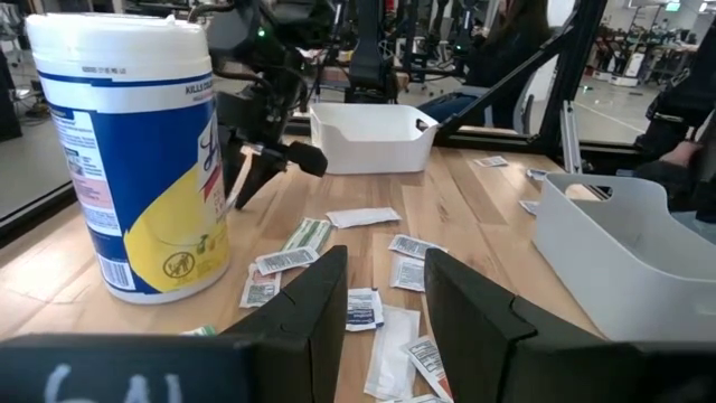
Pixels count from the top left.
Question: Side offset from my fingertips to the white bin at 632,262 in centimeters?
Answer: Right by 19.3 centimetres.

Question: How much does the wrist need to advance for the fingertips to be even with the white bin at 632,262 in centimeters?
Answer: About 14.3 centimetres.

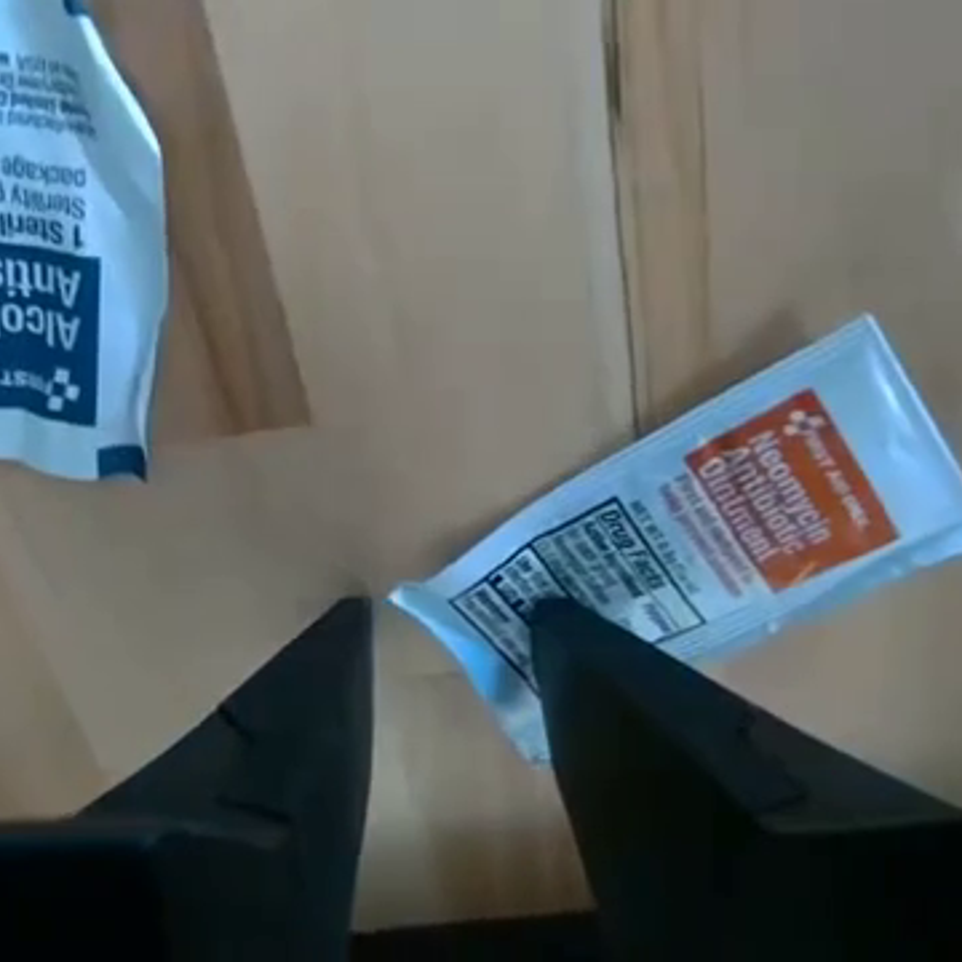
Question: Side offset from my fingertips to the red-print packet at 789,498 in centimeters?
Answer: Right by 3.2 centimetres.

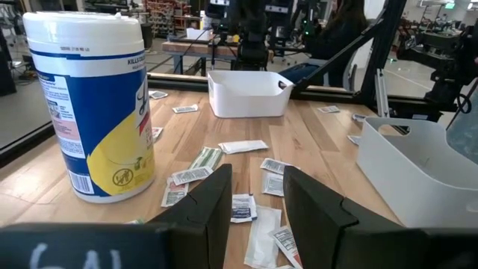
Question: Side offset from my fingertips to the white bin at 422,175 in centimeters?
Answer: Right by 19.4 centimetres.

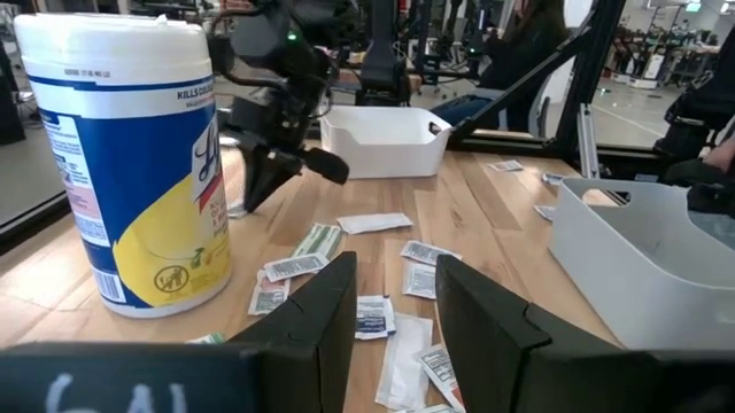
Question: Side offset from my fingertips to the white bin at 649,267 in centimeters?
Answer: Right by 19.5 centimetres.

